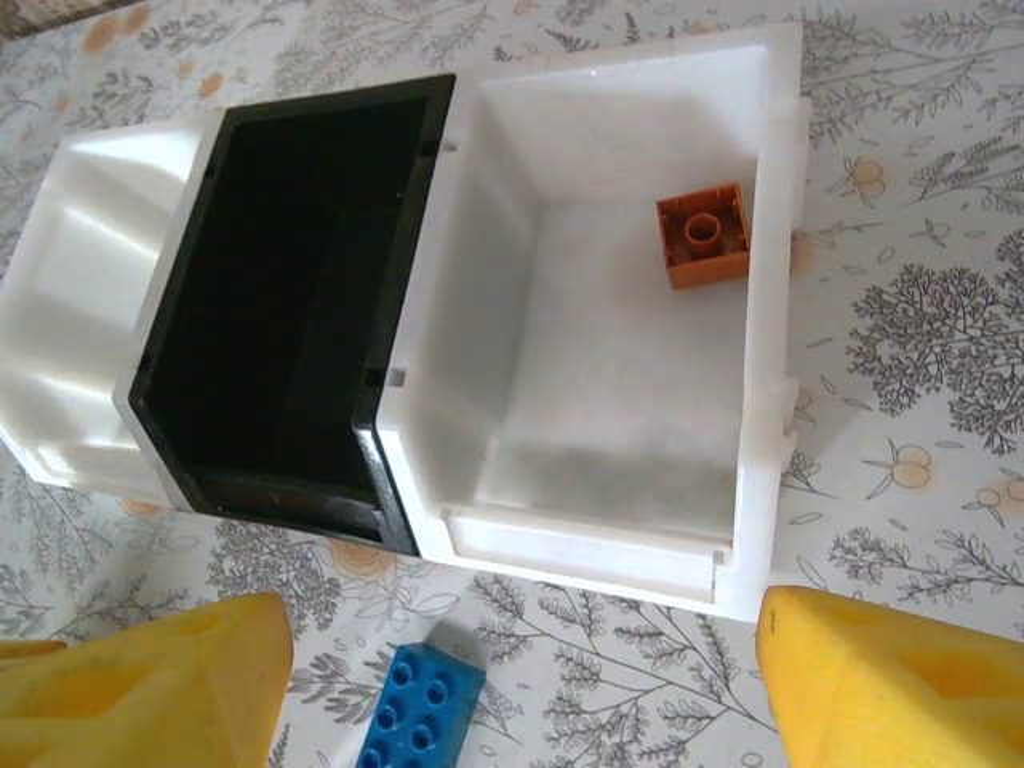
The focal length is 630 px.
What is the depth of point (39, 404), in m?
0.318
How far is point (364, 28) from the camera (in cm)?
39.2
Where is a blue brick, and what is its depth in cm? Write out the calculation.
Pixel: (420, 712)
Edge pixels: (377, 699), (467, 730)
Size in pixels = √((467 - 377)² + (730 - 699)²) = 95 px
Physical size ≈ 3.6 cm
Distance = focal length × physical size / size in pixels = 630 × 3.6 / 95 = 23.9 cm
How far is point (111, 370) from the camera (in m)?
0.353
